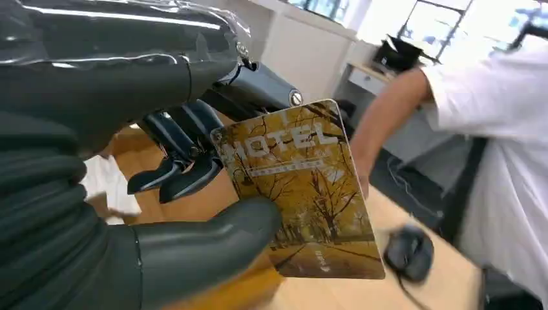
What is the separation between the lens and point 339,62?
52.8 cm

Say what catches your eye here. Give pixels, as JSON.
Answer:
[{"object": "card", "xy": [300, 187]}]

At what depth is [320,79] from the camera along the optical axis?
529 mm

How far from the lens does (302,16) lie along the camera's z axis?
0.42 meters

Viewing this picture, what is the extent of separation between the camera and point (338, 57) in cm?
51.7

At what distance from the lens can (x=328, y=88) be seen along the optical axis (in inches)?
21.83
